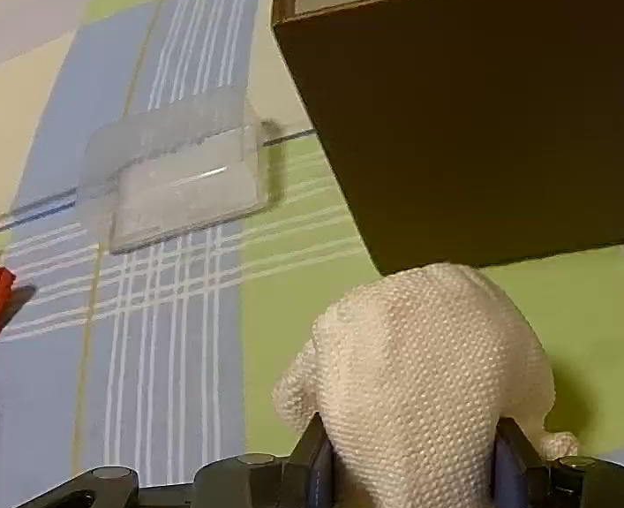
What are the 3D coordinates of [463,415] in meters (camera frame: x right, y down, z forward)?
(0.028, 0.030, 0.118)

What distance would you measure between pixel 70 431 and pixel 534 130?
208mm

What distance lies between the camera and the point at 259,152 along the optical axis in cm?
30.7

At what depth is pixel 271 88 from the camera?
331 millimetres

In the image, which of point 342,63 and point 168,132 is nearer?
point 342,63

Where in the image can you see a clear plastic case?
[176, 170]

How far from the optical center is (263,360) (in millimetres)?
243

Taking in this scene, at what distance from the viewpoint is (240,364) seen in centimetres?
24.5

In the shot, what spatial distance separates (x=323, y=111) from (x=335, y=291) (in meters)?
0.091

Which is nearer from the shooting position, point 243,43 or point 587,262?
point 587,262

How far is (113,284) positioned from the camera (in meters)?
0.290

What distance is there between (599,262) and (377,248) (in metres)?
0.080

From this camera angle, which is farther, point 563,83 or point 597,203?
point 597,203

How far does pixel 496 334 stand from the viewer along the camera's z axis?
4.95 inches

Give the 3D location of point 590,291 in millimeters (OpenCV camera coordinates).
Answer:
(96, 13, 214)

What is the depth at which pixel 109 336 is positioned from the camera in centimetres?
27.4

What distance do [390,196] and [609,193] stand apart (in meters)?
0.071

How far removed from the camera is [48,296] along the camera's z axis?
0.984 feet

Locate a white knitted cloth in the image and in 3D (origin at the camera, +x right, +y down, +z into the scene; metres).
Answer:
(424,396), at (0.021, 0.026, 0.120)
